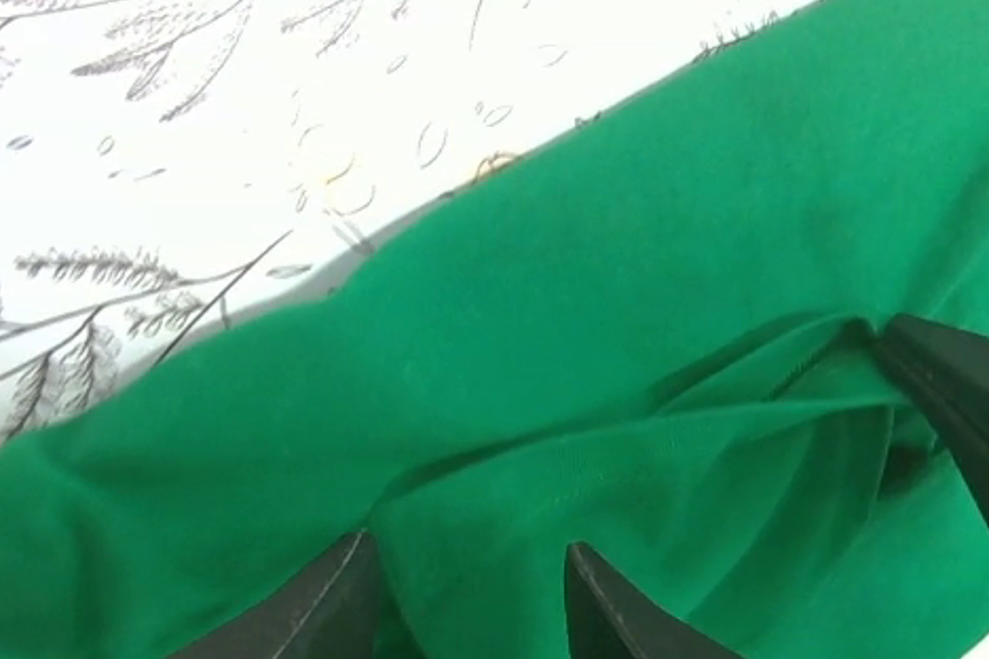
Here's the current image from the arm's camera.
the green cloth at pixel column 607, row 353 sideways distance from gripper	Right 3.1 centimeters.
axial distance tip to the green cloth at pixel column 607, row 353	5.5 centimeters.
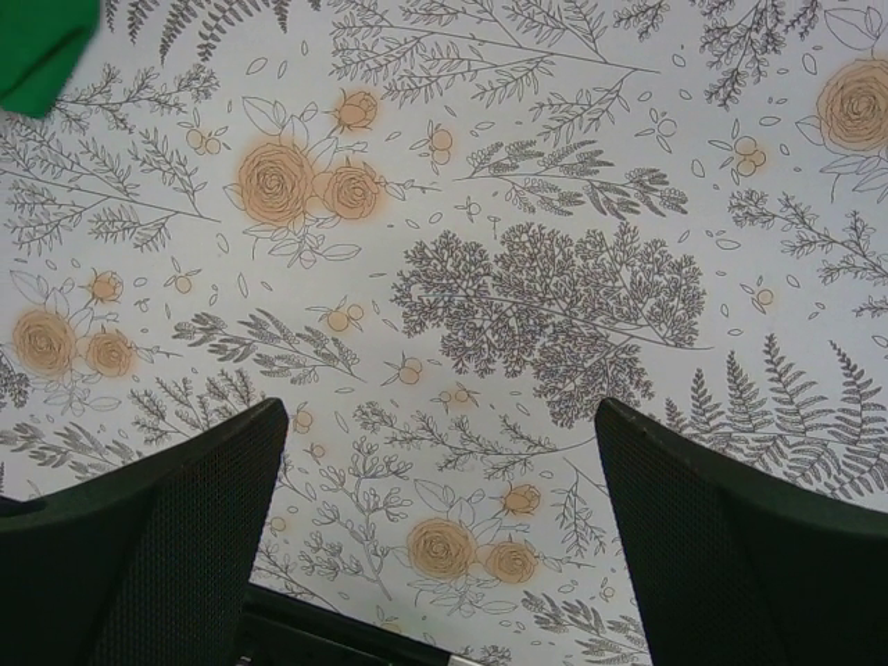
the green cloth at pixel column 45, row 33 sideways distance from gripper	Left 20.2 centimeters.
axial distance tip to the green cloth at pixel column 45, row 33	21.2 centimeters.
